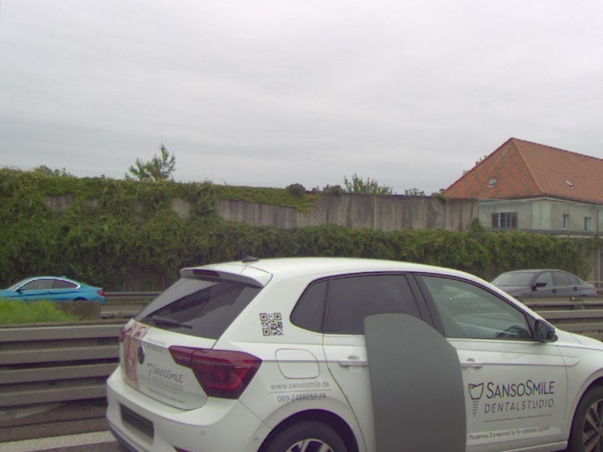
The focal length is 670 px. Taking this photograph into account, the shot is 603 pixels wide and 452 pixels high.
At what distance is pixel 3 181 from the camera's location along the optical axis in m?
33.1

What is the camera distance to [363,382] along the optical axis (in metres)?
3.67

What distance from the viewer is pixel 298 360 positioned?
137 inches

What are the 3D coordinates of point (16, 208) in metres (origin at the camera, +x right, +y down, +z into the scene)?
(-14.40, -0.84, 32.79)

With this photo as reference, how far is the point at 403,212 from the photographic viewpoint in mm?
41831

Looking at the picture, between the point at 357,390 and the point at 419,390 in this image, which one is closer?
the point at 357,390

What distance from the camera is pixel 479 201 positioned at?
53247mm

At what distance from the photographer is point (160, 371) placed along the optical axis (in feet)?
9.97

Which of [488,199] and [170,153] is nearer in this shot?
[170,153]

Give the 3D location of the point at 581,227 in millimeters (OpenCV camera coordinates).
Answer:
(19215, 181, 47665)

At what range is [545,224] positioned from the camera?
151ft

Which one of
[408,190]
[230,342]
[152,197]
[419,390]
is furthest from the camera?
[408,190]

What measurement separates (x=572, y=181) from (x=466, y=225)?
17.8m

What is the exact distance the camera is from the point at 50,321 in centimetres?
278

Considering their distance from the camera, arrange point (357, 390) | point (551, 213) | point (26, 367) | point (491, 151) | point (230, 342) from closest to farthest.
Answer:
point (26, 367), point (230, 342), point (357, 390), point (551, 213), point (491, 151)

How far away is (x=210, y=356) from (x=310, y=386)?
0.60 m

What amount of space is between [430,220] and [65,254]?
4060cm

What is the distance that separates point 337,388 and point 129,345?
3.86ft

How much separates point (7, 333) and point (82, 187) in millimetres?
34058

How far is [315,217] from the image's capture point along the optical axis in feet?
130

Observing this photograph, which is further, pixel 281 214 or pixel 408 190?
pixel 408 190

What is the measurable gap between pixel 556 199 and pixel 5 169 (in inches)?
1510

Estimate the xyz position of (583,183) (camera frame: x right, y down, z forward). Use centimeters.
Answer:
(2311, -333, 5692)
